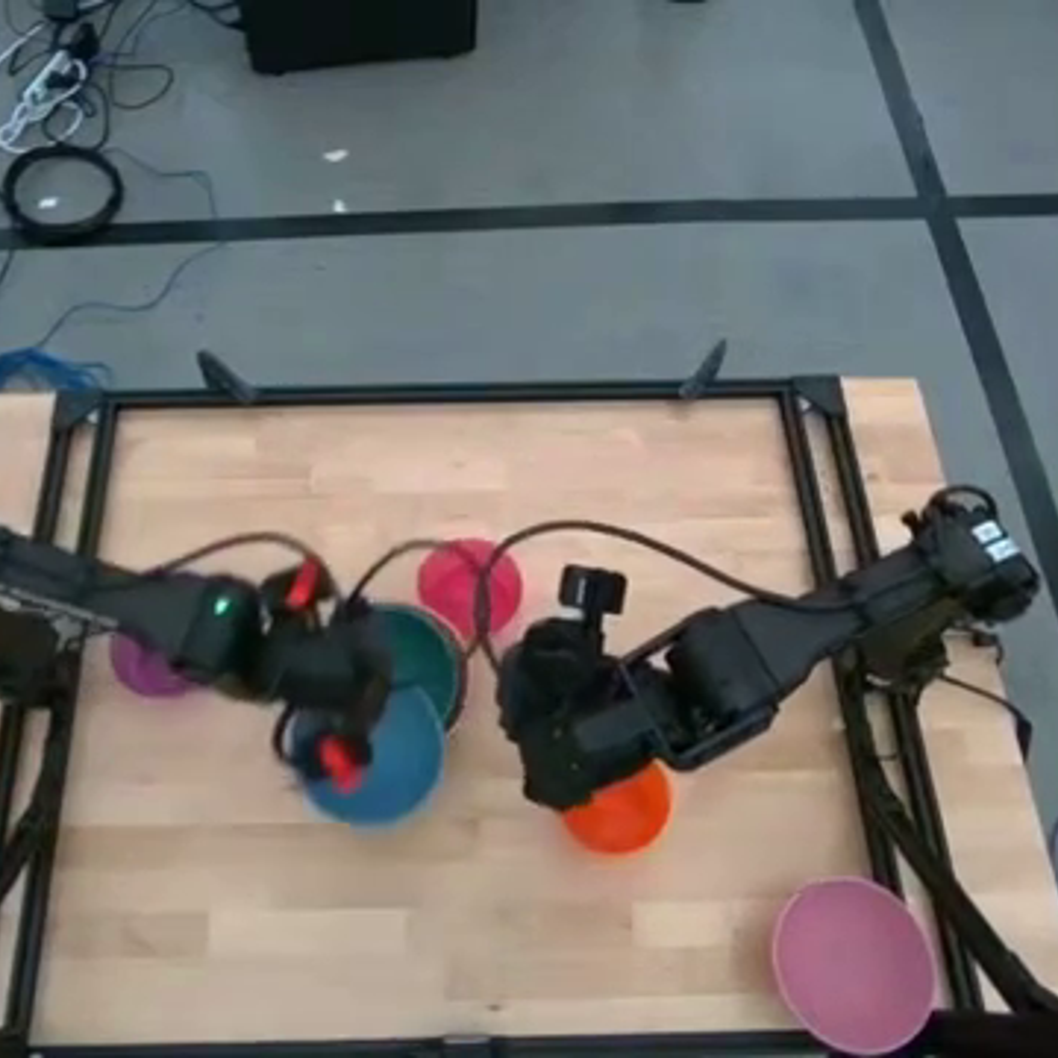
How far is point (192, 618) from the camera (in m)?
0.653
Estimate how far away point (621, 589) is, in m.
0.722
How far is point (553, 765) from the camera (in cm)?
59.1
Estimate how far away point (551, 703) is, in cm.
66.6
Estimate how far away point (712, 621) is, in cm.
57.3
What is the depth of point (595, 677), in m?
0.666
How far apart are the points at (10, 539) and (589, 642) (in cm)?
42.5
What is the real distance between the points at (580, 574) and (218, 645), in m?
0.268
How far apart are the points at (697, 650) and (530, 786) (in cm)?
20.6
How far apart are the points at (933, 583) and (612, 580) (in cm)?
21.9
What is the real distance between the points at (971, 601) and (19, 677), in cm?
80.8
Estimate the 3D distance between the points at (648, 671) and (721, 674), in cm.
5.2
